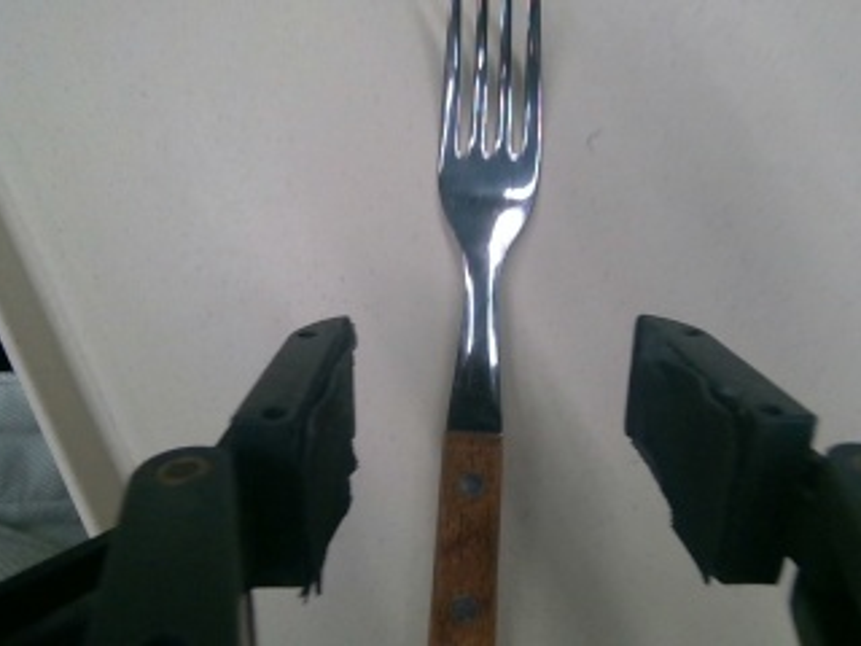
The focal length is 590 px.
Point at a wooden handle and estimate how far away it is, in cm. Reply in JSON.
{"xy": [464, 620], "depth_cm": 10.8}
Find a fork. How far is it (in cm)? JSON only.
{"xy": [491, 168], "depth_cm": 14.0}
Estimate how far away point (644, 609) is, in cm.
13.3
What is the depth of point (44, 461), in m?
0.169
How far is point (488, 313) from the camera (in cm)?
13.7
